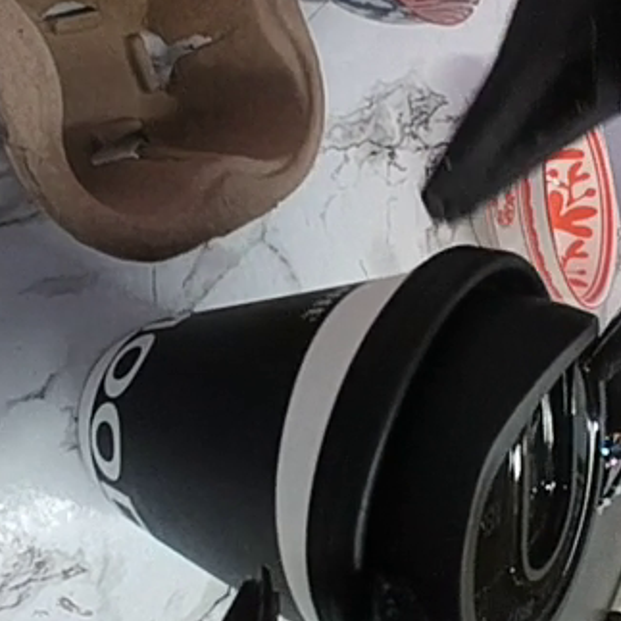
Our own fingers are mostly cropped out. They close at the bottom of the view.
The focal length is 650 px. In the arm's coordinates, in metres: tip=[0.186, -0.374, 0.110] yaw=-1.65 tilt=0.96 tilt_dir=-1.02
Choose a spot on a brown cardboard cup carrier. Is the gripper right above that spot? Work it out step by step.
Brown cardboard cup carrier: at (135, 47)
Going straight down, the gripper lands at: (324, 606)
Error right in the image ≈ 0.028 m, ignoring height (the point only appears left of the landing spot because of the viewpoint)
Error up in the image ≈ 0.131 m
Image right, in the arm's axes = (cos(yaw), sin(yaw)) = (cos(-1.65), sin(-1.65)) = (-0.079, -0.997)
Image up, in the arm's axes = (-sin(yaw), cos(yaw)) = (0.997, -0.079)
Move = error right × image right + error up × image up = 0.028 × (-0.079, -0.997) + 0.131 × (0.997, -0.079) = (0.128, -0.038) m
Goal = tip + move = (0.186, -0.374) + (0.128, -0.038) = (0.314, -0.412) m
Length of the move = √(0.128² + (-0.038)²) = 0.134 m
Lined up (within 0.02 m)? 0.134 ≥ 0.02, so no
